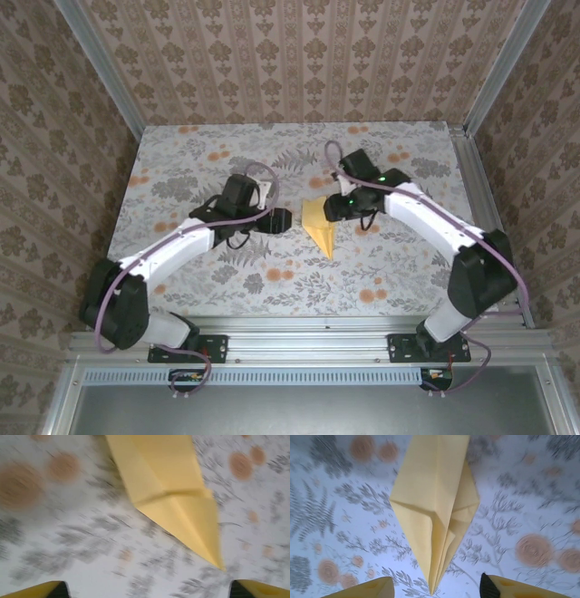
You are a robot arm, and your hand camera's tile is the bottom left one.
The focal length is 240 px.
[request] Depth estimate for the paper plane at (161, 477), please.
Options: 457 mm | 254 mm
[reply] 254 mm
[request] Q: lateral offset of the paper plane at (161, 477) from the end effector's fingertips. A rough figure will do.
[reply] 15 mm to the right
